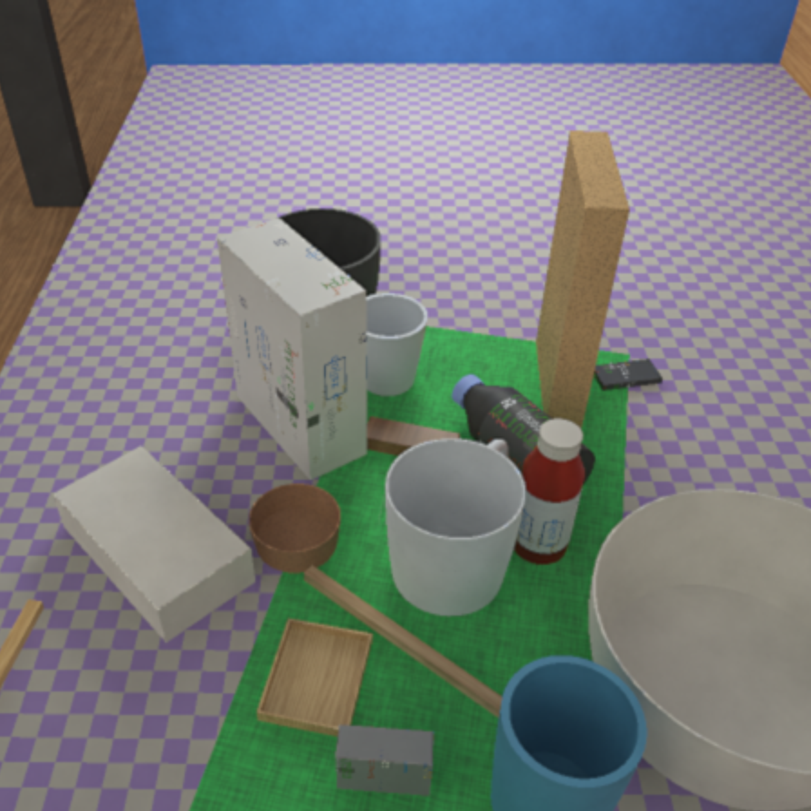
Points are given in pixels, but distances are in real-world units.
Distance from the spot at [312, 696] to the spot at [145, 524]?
roughly 18.6 centimetres

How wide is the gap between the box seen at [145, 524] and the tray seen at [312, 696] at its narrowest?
roughly 5.0 centimetres

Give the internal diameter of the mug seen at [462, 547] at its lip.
roughly 9.6 centimetres

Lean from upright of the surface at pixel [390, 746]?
roughly 90 deg

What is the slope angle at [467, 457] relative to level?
roughly 89 deg

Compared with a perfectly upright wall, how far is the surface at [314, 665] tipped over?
roughly 90 deg

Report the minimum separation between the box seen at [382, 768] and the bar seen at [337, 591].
roughly 5.6 centimetres

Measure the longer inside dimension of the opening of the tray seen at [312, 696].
roughly 7.5 centimetres

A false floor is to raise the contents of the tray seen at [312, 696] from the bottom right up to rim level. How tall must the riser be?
roughly 0.8 centimetres

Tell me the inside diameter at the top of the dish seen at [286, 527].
roughly 7.0 centimetres

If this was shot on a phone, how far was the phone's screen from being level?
roughly 49 deg

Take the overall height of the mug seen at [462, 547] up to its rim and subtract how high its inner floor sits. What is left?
roughly 9.2 centimetres

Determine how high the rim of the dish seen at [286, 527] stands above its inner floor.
roughly 2.5 centimetres

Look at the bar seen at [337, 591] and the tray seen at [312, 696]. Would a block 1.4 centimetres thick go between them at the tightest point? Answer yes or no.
no

